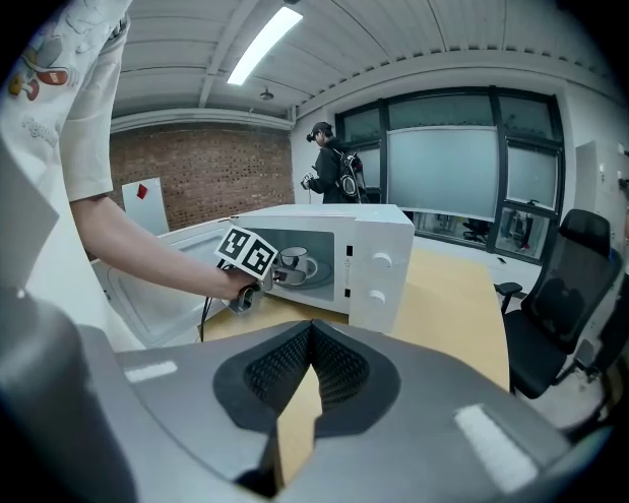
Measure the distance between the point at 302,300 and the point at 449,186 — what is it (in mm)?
2233

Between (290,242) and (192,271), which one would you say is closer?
(192,271)

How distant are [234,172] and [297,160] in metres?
1.188

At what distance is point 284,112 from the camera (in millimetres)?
2228

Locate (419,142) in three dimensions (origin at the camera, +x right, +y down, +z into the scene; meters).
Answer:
(1.373, -1.419, 1.517)

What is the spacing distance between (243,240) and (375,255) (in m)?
0.235

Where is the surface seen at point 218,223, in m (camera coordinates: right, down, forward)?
(-0.244, -0.072, 0.352)

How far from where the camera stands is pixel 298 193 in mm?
2936

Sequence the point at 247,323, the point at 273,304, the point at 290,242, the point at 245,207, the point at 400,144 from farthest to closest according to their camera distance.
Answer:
the point at 245,207 > the point at 400,144 > the point at 290,242 > the point at 273,304 > the point at 247,323

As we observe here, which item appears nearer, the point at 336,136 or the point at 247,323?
the point at 247,323

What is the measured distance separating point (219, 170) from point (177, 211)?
3.049 feet

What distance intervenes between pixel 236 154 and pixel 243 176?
38.1 cm

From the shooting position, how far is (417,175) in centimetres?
170.0

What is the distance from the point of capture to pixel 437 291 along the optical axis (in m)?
0.414

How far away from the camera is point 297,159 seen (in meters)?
2.657

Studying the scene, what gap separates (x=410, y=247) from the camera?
22.5 centimetres

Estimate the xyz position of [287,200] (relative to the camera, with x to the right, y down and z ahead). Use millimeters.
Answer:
(-560, -1037, 3008)

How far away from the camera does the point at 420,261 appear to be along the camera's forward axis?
23.90 inches

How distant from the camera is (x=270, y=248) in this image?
11.36 inches

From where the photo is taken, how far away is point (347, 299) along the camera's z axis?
342 millimetres

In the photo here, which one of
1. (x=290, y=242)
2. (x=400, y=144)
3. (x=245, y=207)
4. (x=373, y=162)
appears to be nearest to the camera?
(x=290, y=242)

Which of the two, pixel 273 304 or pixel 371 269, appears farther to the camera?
pixel 273 304

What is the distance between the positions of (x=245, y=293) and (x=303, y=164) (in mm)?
2861
